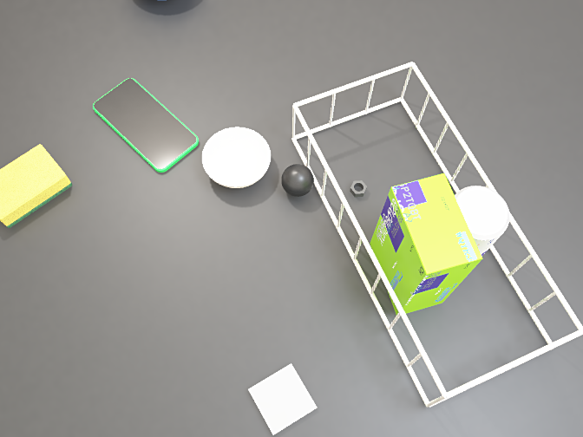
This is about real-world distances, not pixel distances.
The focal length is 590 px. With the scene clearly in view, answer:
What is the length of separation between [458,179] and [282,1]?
394mm

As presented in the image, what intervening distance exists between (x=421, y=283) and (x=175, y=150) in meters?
0.387

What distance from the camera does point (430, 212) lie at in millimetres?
598

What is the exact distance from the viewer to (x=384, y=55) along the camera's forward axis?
882 mm

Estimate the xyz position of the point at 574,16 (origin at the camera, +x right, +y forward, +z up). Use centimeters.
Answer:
(44.4, 91.9, 31.7)

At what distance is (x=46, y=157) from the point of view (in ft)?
2.518

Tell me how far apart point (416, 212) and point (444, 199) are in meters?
0.034

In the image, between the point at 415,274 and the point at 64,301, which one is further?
the point at 64,301

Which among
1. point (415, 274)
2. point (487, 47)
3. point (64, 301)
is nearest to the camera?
point (415, 274)

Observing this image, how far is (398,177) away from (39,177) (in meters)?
0.470

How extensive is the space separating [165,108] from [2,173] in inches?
8.97

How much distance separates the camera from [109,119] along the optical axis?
818 millimetres

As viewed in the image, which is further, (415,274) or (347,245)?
(347,245)

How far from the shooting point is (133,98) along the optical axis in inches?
32.79

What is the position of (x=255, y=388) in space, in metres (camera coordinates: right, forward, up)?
(-0.041, 0.677, -0.196)

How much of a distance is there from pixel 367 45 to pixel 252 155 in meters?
0.258

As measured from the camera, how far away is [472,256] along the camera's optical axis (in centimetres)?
58.0

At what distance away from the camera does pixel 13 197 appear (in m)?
0.743

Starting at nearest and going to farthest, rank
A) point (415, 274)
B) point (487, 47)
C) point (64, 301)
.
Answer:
point (415, 274)
point (64, 301)
point (487, 47)

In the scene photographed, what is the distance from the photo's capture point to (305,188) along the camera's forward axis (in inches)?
29.70

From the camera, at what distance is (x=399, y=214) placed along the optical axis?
606 mm

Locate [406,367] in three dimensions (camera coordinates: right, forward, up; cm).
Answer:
(13.5, 69.0, -17.5)
